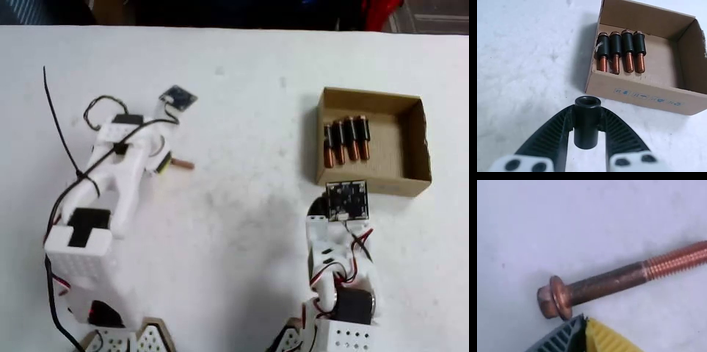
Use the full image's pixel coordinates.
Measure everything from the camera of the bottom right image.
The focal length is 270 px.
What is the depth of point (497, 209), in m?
0.117
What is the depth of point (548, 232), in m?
0.118
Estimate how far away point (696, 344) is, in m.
0.131
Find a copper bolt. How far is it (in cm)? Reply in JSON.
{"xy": [622, 278], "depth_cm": 11.6}
